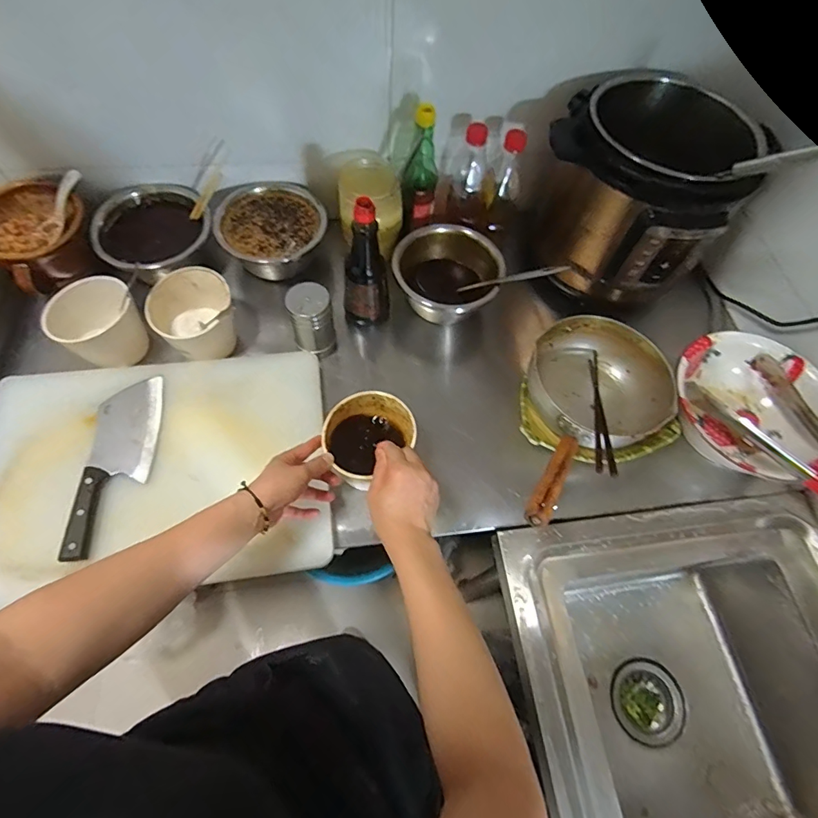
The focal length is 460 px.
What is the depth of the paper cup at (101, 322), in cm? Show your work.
Edges: (40, 325), (146, 325)
True span ~ 15.4 cm
Apparent span = 146 - 40 = 106 px
Distance = focal length * true span / apparent span = 460 * 15.4 / 106 = 66.8 cm
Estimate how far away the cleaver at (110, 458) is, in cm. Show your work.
Edges: (134, 383), (87, 559)
True span ~ 23.6 cm
Apparent span = sqrt((134 - 87)**2 + (559 - 383)**2) = 182 px
Distance = focal length * true span / apparent span = 460 * 23.6 / 182 = 59.6 cm
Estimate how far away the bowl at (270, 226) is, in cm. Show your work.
Edges: (212, 229), (327, 229)
True span ~ 19.3 cm
Apparent span = 327 - 212 = 115 px
Distance = focal length * true span / apparent span = 460 * 19.3 / 115 = 77.2 cm
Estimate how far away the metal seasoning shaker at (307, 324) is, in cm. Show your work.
Edges: (303, 281), (322, 357)
True span ~ 11.6 cm
Apparent span = sqrt((322 - 303)**2 + (357 - 281)**2) = 78 px
Distance = focal length * true span / apparent span = 460 * 11.6 / 78 = 68.4 cm
